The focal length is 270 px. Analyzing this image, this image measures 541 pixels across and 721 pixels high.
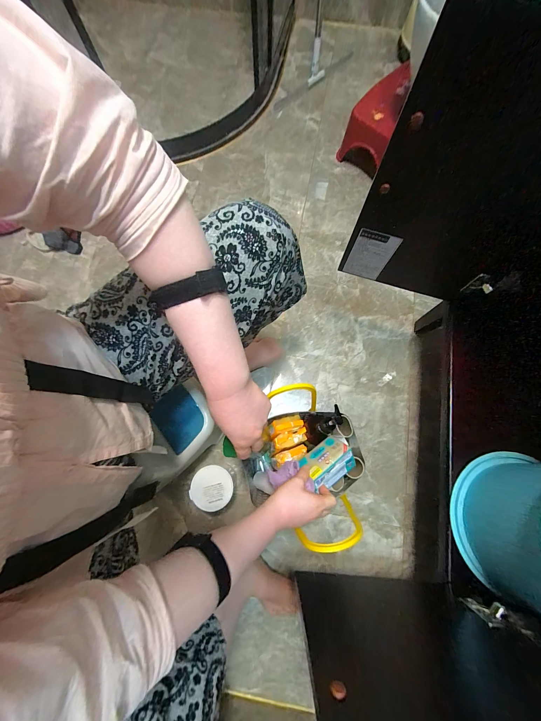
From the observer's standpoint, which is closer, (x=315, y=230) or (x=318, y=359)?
(x=318, y=359)

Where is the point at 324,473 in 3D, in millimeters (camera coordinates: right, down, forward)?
(103, 213, 504)

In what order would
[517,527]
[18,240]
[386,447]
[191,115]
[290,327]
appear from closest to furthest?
[517,527] < [386,447] < [290,327] < [18,240] < [191,115]

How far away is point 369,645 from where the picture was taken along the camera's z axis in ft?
1.34

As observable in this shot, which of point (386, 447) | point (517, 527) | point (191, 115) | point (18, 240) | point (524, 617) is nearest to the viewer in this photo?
point (524, 617)

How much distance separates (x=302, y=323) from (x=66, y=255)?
2.749ft

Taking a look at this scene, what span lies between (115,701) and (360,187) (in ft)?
4.26

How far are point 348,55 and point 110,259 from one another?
1366 millimetres

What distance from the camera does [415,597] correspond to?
0.45 metres

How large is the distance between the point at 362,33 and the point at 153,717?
2047 millimetres

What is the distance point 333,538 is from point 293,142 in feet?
4.46

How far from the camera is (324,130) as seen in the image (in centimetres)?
104.3

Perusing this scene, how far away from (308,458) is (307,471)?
38 mm

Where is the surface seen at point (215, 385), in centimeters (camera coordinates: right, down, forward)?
(-6.2, 2.8, 29.8)

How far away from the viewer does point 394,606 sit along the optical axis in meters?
0.44

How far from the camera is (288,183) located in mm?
994

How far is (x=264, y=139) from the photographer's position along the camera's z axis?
104.0 centimetres

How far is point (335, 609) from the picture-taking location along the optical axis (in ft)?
1.50

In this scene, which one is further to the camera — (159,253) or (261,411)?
(261,411)

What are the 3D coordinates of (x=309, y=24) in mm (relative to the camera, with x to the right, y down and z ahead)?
(176, -1517, 1206)

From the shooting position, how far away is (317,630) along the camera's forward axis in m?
0.43

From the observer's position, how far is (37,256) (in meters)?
0.92

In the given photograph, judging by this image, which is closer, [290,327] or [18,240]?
[290,327]
